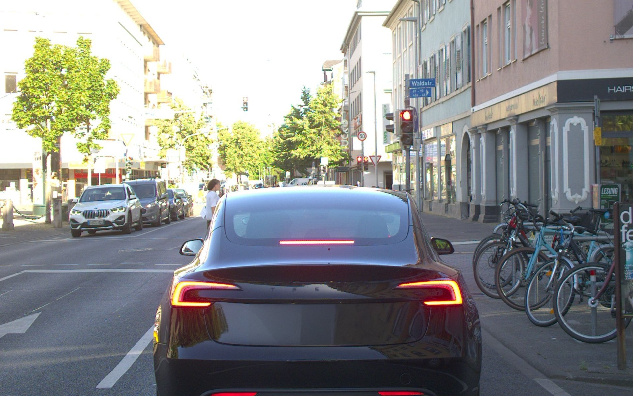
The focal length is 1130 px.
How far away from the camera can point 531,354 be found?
9.75 m

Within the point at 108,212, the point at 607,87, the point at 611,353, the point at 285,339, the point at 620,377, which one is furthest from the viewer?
the point at 108,212

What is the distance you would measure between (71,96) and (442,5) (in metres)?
17.5

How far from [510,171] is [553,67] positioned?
860cm

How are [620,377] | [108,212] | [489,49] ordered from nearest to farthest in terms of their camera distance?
[620,377] → [108,212] → [489,49]

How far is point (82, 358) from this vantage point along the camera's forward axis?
31.5 ft

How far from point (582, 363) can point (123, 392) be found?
12.3 ft

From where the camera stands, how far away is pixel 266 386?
18.9 ft

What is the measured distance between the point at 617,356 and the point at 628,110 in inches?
722

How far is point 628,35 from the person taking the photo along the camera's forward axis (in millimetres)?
26754

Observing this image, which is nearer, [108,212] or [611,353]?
[611,353]

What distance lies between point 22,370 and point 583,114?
20264 mm

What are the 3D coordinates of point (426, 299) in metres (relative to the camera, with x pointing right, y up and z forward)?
(0.57, -0.53, 5.76)

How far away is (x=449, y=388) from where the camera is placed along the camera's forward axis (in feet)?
18.9

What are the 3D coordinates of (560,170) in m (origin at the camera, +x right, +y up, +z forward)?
(6.55, 0.62, 30.09)

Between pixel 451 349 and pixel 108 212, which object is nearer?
pixel 451 349

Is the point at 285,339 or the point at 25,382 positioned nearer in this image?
the point at 285,339

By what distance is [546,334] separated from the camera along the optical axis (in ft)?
35.2

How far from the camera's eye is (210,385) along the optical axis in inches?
228

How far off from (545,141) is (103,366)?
928 inches

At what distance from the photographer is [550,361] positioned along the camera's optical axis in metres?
9.44

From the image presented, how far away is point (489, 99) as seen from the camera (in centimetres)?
3869

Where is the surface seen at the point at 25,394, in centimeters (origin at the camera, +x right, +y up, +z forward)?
(-205, -142, 802)
